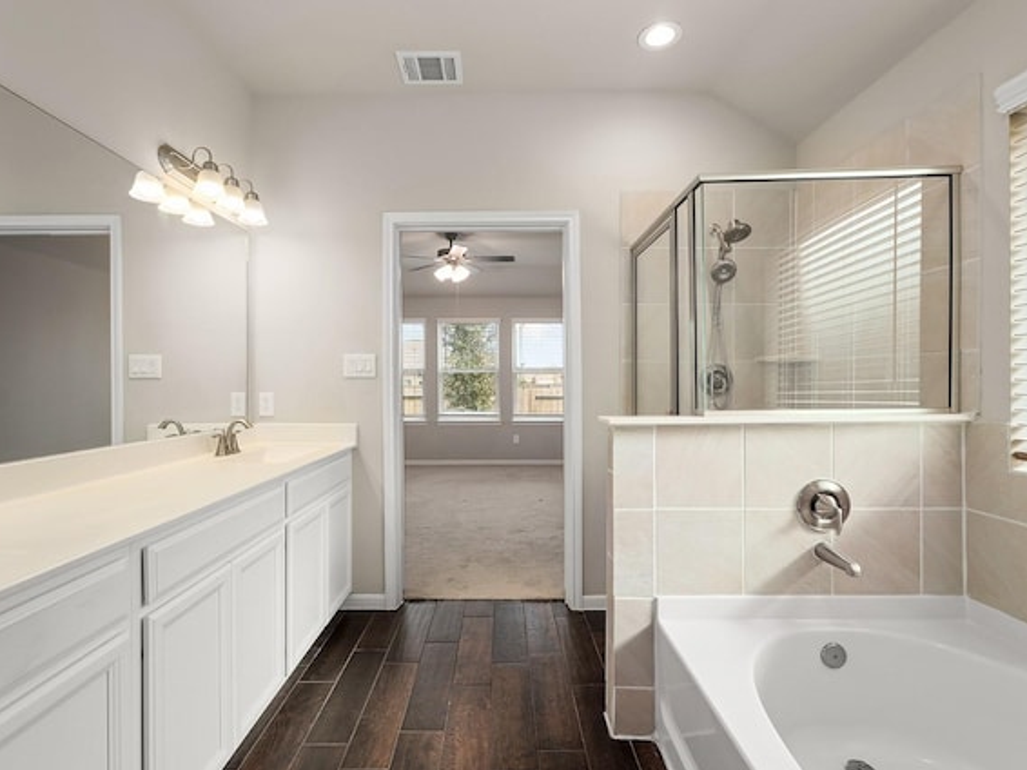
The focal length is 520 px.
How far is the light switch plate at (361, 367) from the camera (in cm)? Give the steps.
Opposite edges: (342, 365), (376, 365)
Actual size ~ 17.7 cm
Size in pixels = 376 - 342 = 34 px
Depth = focal length * actual size / size in pixels = 520 * 17.7 / 34 = 270.7 cm
